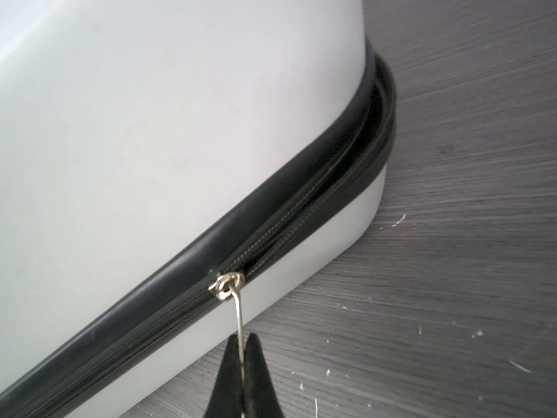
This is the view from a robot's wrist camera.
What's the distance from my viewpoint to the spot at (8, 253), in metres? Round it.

It's about 0.06 metres away.

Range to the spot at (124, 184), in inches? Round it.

Maybe 3 inches.

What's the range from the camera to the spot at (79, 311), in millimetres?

It's about 77 millimetres away.

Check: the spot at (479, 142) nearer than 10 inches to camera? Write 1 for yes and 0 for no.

1

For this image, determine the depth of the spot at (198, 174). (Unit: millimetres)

It's 73 millimetres away.

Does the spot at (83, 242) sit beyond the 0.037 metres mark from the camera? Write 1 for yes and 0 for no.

1

